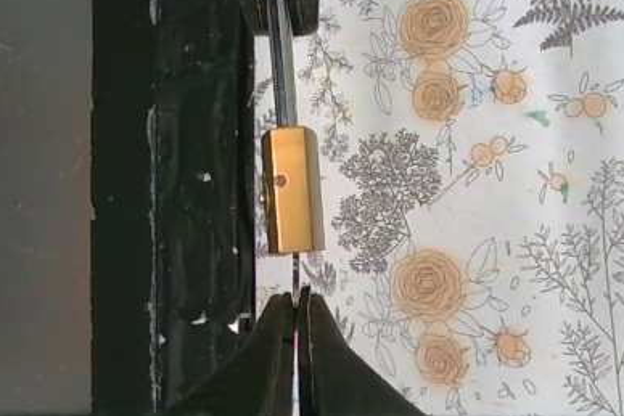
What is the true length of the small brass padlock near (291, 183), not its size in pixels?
2.5 cm
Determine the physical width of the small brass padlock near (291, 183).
1.1 cm
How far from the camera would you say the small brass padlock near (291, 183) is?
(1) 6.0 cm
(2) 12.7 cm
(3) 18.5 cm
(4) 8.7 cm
(2) 12.7 cm
